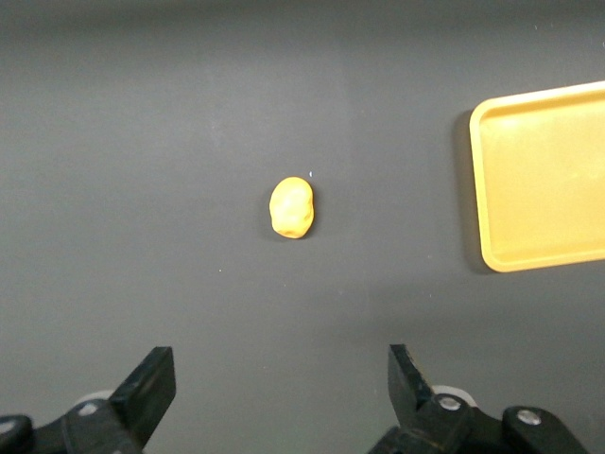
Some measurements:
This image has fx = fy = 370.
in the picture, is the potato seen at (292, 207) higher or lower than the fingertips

higher

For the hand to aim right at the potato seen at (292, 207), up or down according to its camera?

up

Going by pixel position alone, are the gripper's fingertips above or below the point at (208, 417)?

above

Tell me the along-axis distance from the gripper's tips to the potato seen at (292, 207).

38.6 cm

